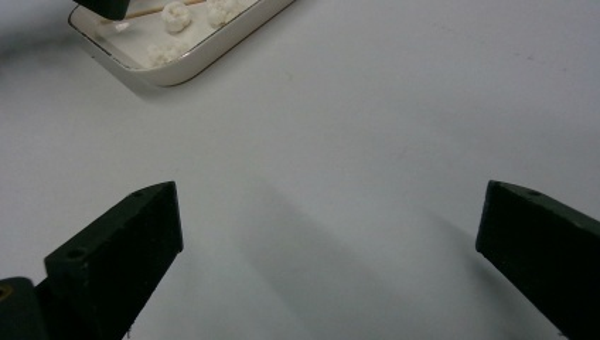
Query: Say whether the spot at 418,160 sits closer to the lens than the spot at 75,131 does. True or false?
Result: True
Query: For the spot at 225,279 and the spot at 404,85, which is farther from the camera?
Result: The spot at 404,85
Query: How far off is the spot at 572,233 from whoever took this picture? I need it in millimeters.
Result: 62 mm
Query: What's the distance to the spot at 30,84 from the camera position? I need it in millimeters.
Result: 222 mm
Query: Q: distance between the spot at 572,233 and the spot at 404,85? I need it in millimeters.
Result: 102 mm
Query: what depth is the spot at 234,240 at
I need it in millimeters.
Result: 121 mm
